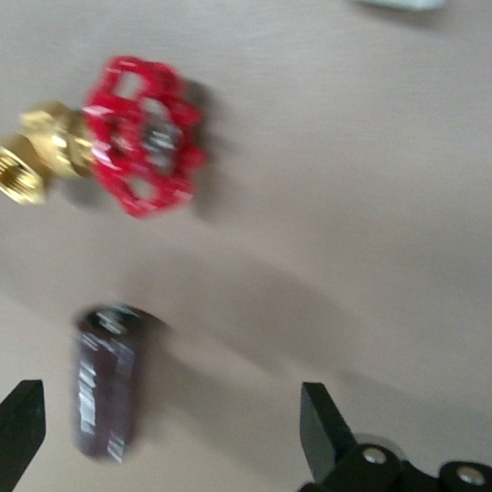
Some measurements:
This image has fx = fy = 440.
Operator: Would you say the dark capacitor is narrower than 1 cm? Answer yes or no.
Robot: no
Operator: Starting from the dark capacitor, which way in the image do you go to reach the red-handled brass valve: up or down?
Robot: up
